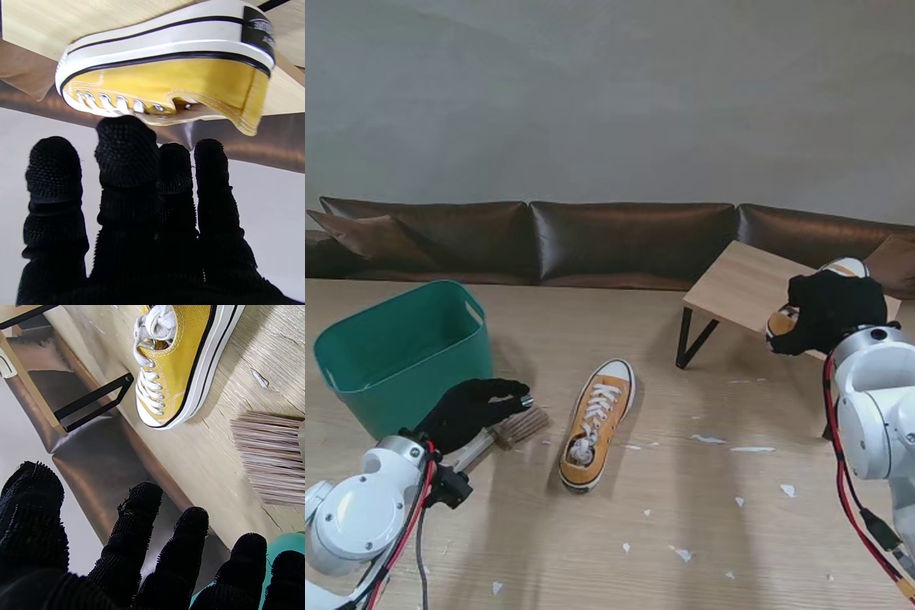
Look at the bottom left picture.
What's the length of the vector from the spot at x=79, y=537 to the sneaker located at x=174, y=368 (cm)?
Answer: 42.0
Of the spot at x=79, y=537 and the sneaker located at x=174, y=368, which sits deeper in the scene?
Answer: spot at x=79, y=537
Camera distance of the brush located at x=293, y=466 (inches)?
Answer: 6.7
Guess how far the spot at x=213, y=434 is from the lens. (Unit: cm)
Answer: 28.0
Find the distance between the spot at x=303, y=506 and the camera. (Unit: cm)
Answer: 18.3
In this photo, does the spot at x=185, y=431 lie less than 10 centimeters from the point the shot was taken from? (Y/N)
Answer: N
